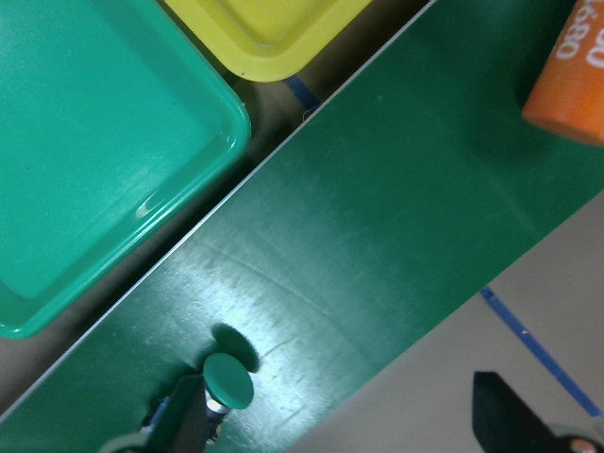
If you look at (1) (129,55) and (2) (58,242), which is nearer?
(1) (129,55)

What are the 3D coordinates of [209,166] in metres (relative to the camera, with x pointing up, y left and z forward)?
(0.039, 0.067, 0.295)

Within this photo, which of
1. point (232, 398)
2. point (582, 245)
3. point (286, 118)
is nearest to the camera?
point (232, 398)

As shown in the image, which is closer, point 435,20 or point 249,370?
point 435,20

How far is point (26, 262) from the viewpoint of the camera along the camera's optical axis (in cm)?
33.0

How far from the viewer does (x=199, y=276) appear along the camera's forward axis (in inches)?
10.66

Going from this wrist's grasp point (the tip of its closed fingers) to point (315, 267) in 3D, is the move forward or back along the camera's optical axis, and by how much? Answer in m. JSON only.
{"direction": "forward", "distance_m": 0.111}

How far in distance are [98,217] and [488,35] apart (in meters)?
0.285

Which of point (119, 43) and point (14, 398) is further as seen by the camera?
point (14, 398)

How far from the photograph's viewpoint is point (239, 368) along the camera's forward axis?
28.4cm

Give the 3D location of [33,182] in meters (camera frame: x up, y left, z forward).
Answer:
(0.030, 0.198, 0.314)

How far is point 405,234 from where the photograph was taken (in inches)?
10.49

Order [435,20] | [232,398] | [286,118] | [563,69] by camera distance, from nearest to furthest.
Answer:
[563,69]
[435,20]
[232,398]
[286,118]

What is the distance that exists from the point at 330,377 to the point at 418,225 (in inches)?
4.59

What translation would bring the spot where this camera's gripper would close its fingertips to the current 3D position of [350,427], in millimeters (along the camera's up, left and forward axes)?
(-120, -27, 225)

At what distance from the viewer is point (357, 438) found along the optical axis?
38.8 centimetres

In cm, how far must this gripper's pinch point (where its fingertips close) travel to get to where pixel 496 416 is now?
5.5

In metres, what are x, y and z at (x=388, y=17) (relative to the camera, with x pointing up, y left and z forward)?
(0.140, -0.055, 0.296)

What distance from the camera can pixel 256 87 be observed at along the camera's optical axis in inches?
12.01

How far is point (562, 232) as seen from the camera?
0.340 metres

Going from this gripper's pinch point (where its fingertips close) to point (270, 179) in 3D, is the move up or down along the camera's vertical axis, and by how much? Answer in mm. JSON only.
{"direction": "up", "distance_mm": 86}

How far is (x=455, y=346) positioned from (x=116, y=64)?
0.336 m

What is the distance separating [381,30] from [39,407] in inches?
13.45

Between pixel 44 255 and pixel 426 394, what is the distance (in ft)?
1.079

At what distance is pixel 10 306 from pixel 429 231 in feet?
1.023

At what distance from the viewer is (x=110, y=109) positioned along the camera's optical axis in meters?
0.302

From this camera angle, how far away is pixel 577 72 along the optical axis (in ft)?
0.668
